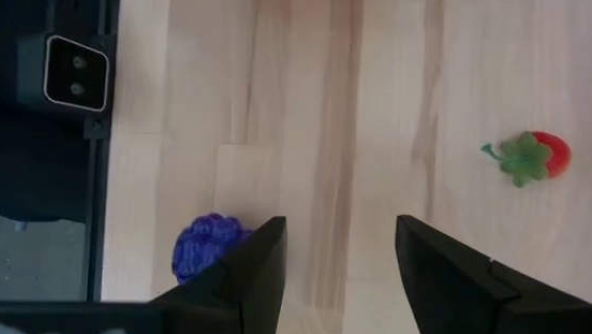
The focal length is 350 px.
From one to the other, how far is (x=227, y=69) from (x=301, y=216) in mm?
112

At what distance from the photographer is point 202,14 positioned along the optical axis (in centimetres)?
24.6

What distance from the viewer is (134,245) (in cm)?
25.7

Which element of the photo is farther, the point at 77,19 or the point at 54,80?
the point at 77,19

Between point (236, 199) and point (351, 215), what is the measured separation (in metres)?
0.08

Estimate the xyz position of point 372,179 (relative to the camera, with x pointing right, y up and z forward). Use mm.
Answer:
(47, -8, 208)

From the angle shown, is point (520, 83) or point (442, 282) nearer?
point (442, 282)

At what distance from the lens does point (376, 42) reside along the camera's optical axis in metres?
0.21

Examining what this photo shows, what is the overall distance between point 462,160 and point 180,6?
218 millimetres

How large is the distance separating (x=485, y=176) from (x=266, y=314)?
163mm

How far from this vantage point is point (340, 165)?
0.703 feet

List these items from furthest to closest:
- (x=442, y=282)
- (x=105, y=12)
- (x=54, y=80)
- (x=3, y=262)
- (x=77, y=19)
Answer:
1. (x=3, y=262)
2. (x=105, y=12)
3. (x=77, y=19)
4. (x=54, y=80)
5. (x=442, y=282)

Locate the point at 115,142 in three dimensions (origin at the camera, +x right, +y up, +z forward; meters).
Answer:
(-0.136, 0.019, 0.264)

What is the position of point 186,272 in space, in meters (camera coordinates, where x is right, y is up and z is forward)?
(-0.060, -0.058, 0.190)

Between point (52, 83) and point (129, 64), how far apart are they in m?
0.06

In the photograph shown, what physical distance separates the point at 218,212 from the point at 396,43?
0.16 metres

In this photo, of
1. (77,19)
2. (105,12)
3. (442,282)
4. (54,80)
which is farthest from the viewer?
(105,12)

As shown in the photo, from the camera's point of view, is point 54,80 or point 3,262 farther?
point 3,262

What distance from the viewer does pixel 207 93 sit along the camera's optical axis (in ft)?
0.80

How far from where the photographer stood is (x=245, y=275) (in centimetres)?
6.7

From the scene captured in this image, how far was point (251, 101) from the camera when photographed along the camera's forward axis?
0.764ft

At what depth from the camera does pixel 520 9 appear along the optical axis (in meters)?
0.19

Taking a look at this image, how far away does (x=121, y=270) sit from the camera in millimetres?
259
